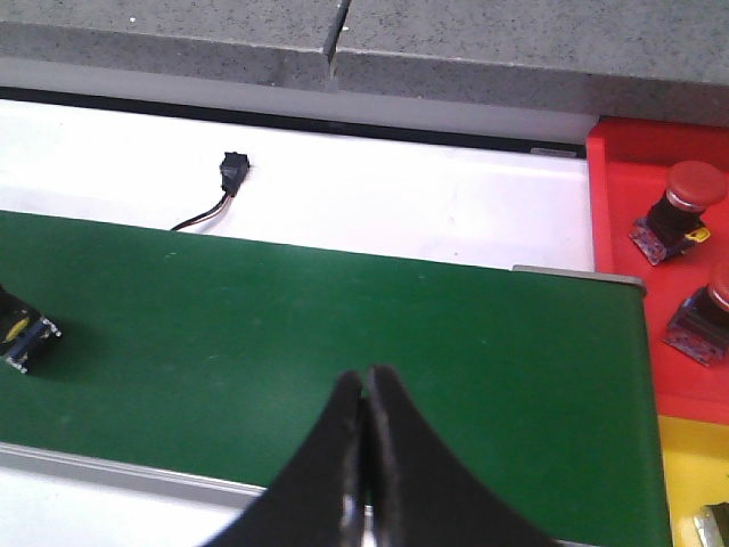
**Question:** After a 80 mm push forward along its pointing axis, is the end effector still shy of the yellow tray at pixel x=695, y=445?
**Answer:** yes

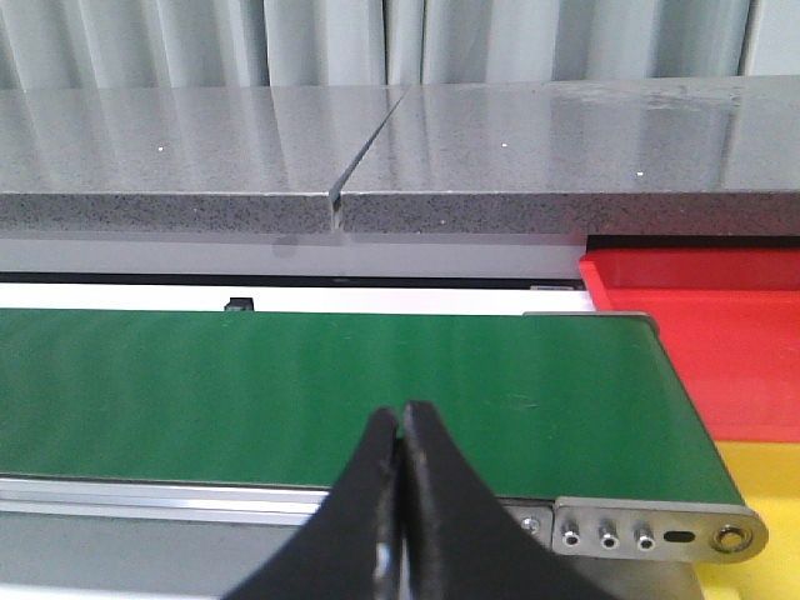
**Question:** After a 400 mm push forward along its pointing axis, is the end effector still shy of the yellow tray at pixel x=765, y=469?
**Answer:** no

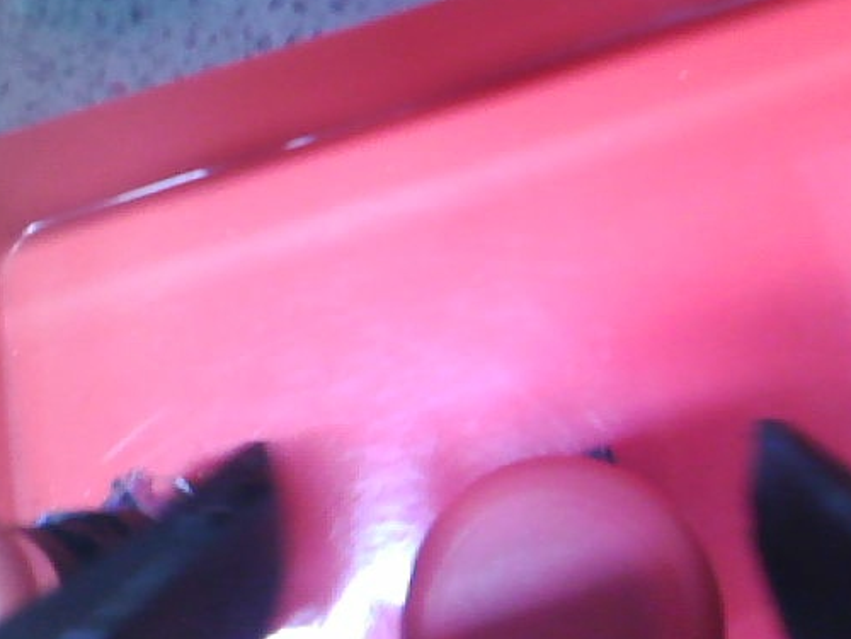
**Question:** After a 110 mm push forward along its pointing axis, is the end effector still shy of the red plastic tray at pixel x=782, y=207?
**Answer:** no

